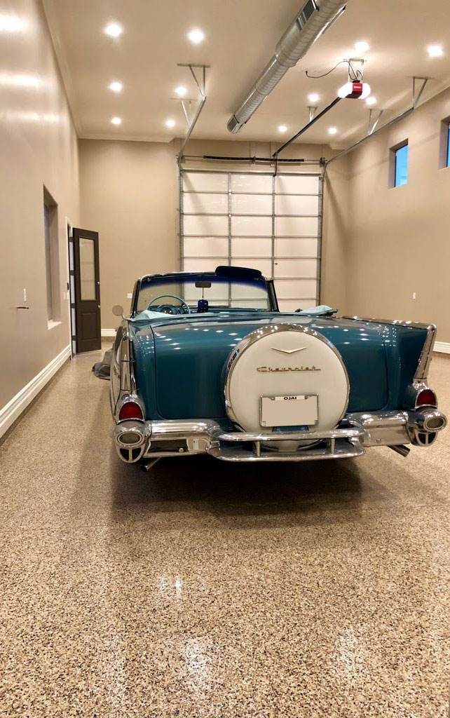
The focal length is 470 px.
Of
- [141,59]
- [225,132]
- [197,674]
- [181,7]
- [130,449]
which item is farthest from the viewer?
[225,132]

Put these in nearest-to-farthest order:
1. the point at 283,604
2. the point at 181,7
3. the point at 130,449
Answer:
the point at 283,604
the point at 130,449
the point at 181,7

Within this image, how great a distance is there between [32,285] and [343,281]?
963 cm

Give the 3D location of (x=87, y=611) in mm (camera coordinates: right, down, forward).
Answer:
(-447, 825, 1540)

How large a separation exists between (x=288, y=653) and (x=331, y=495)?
120 centimetres

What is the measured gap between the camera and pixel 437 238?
29.5 ft

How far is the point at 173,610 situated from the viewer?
155 centimetres

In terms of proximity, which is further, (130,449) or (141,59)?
(141,59)

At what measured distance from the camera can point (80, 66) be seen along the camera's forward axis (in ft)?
26.1

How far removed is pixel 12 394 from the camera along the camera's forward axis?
12.8 ft

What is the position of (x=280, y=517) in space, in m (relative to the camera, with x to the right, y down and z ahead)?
(0.26, 0.74, 2.21)

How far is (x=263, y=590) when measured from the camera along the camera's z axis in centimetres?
166

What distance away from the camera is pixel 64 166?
8.33 m

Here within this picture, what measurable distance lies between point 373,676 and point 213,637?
461 millimetres

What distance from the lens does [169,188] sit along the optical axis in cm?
1191

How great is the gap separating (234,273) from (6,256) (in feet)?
6.05

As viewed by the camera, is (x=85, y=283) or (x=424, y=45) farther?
(x=85, y=283)

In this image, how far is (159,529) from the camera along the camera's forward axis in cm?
211

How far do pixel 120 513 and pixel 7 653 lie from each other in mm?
924

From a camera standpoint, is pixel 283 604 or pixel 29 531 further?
pixel 29 531

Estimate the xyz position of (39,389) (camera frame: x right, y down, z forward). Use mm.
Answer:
(-1999, 329, 5086)

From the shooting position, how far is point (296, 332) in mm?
2092

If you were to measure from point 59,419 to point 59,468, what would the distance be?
4.18 feet
